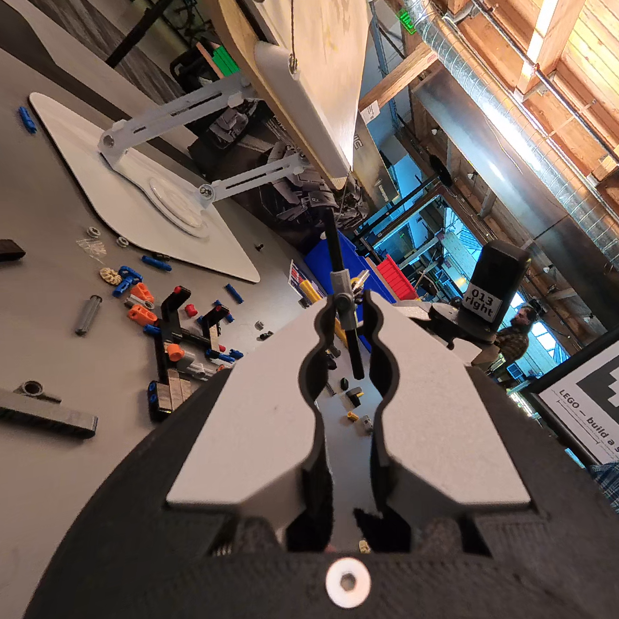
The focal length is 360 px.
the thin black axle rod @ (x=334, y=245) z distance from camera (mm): 138
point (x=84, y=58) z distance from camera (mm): 515
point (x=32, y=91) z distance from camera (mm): 346
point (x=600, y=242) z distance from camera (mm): 3357
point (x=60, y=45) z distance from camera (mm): 477
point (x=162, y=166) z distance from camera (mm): 482
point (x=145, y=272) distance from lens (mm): 292
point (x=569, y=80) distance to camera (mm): 3594
